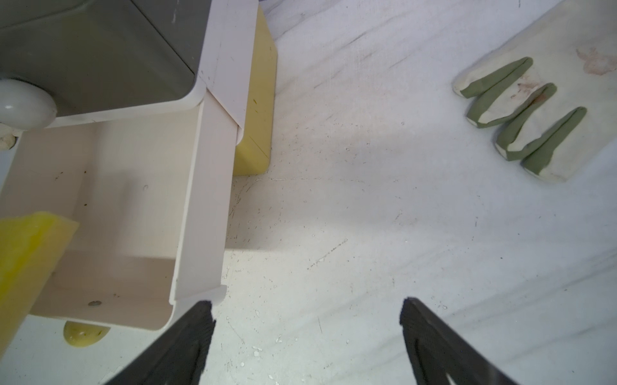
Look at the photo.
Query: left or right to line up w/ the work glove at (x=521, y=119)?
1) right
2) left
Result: 1) right
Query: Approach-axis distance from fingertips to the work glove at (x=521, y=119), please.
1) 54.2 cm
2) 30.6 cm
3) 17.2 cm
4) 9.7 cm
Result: 3) 17.2 cm
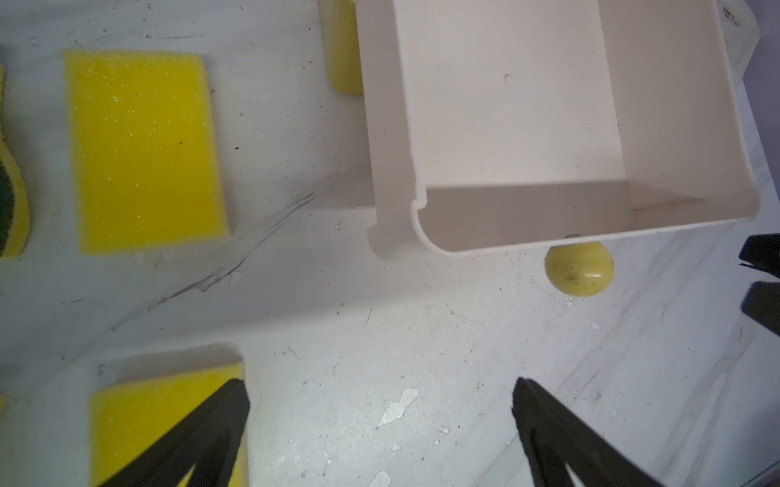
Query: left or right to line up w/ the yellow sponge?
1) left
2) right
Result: 1) left
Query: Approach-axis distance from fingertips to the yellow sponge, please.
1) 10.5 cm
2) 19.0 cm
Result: 1) 10.5 cm
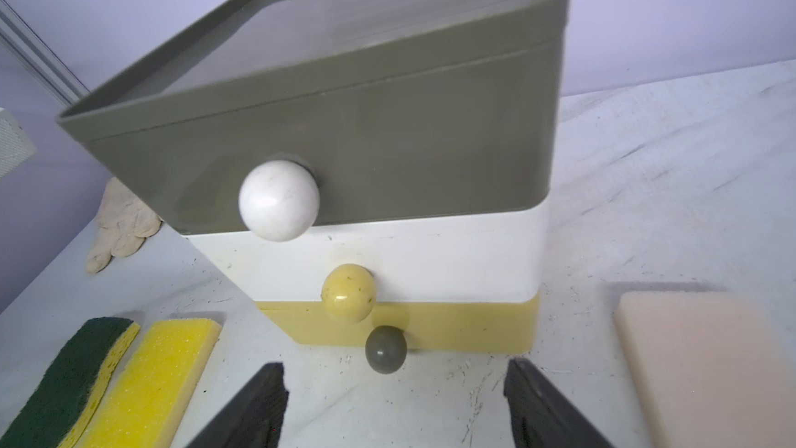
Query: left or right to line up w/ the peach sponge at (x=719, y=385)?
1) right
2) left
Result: 1) right
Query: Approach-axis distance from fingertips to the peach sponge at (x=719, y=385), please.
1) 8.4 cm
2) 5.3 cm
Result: 2) 5.3 cm
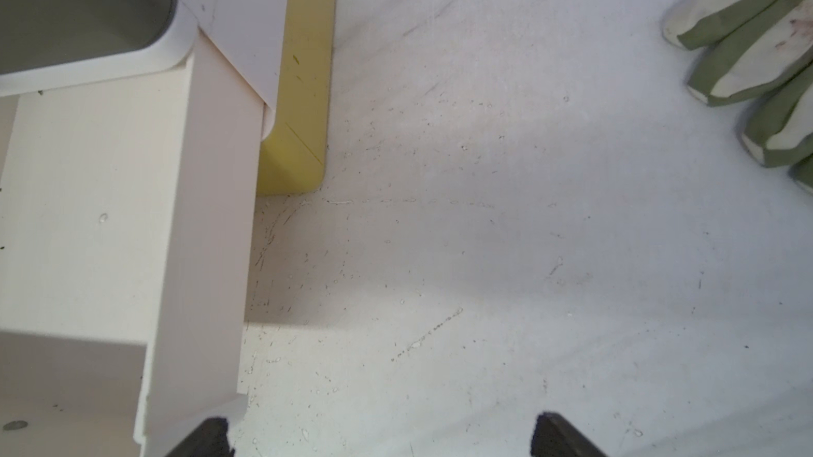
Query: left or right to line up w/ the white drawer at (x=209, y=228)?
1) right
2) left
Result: 2) left
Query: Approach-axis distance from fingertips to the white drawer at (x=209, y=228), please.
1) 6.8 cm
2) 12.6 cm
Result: 1) 6.8 cm
